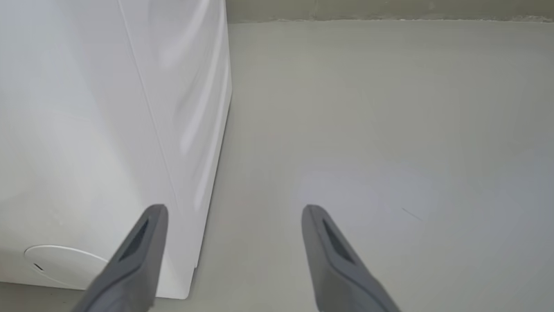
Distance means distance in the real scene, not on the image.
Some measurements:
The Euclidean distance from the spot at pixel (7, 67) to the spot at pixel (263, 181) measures 38.7 cm.
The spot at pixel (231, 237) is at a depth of 44.1 cm.
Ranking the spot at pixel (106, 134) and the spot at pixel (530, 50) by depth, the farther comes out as the spot at pixel (530, 50).
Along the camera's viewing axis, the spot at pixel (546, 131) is 58.9 cm out.
